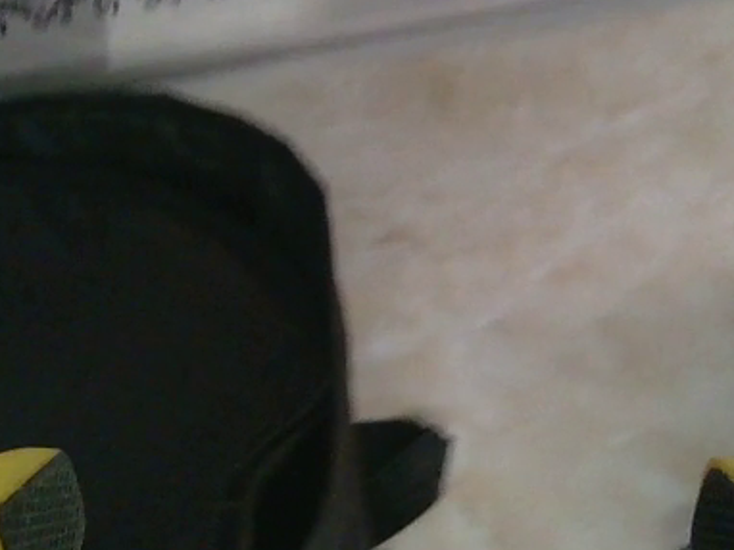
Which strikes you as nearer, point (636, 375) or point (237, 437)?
point (237, 437)

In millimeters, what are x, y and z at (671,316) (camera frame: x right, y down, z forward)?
(140, 19, 347)

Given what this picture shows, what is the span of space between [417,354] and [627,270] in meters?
0.109

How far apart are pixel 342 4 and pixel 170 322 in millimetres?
224

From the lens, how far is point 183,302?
0.301m

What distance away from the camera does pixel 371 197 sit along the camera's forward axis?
38.2cm

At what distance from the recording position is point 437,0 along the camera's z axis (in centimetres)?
43.8

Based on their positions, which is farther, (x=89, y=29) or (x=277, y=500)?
(x=89, y=29)

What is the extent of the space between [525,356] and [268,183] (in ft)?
0.454

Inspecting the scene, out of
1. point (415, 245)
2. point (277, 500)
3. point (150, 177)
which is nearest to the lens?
point (277, 500)

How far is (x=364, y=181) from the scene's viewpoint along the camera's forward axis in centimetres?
38.7

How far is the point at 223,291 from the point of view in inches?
12.00

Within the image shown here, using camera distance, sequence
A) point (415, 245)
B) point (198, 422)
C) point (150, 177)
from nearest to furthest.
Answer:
point (198, 422), point (150, 177), point (415, 245)

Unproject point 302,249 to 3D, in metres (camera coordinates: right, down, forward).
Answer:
(-0.026, -0.011, 0.303)

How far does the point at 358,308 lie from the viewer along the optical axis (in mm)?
355

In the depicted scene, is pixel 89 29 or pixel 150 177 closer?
pixel 150 177

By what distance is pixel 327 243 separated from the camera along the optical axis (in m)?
0.283

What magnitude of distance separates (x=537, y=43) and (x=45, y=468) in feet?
1.289

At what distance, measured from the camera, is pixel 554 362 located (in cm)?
34.0

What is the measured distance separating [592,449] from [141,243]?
0.205 meters

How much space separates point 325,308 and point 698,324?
0.176 metres

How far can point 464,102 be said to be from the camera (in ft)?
1.333

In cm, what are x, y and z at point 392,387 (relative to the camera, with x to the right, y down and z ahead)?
(1.2, 4.9, 33.8)
